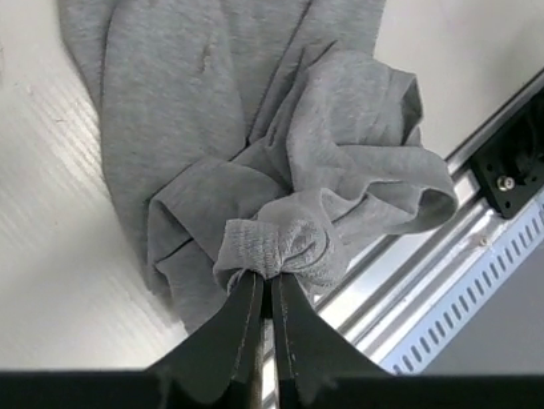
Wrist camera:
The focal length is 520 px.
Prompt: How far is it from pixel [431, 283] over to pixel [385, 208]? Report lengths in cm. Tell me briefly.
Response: About 15.5 centimetres, straight-line.

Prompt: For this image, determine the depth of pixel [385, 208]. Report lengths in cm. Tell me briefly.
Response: Approximately 31.1 centimetres.

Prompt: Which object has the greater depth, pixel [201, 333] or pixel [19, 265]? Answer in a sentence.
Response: That would be pixel [19, 265].

